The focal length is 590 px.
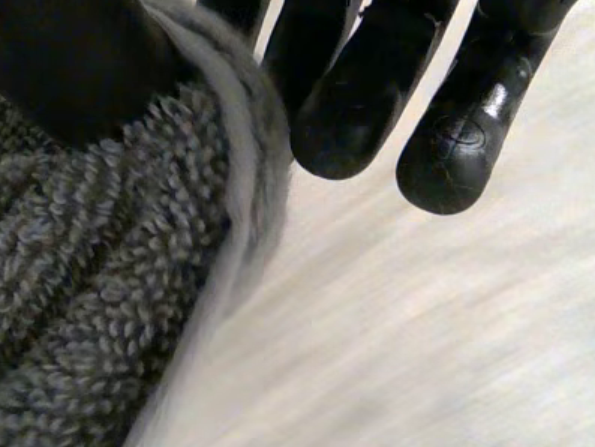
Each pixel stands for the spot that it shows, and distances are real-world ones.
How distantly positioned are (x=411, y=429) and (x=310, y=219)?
0.693 feet

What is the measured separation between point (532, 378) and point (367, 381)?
0.137 metres

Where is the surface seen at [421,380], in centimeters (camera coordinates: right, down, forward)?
(10.6, 13.4, 51.5)

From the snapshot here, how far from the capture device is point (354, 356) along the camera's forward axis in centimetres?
52.7

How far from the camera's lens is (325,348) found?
0.531m

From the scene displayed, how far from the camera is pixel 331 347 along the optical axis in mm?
532

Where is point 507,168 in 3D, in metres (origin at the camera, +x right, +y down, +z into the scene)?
(0.206, -0.054, 0.594)

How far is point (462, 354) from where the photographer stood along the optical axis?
0.522 m

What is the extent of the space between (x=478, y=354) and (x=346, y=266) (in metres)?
0.138

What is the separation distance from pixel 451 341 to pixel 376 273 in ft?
0.290

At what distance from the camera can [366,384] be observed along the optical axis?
1.695 feet

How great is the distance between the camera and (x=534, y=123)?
2.008 ft

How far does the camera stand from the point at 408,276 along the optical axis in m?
0.553

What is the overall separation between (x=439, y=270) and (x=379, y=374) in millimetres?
111

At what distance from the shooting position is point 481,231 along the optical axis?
1.860 ft

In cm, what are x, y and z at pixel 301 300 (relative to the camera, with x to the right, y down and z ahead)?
(0.4, 7.2, 55.1)

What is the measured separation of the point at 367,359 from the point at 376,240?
11.3 centimetres

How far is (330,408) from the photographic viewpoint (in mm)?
510
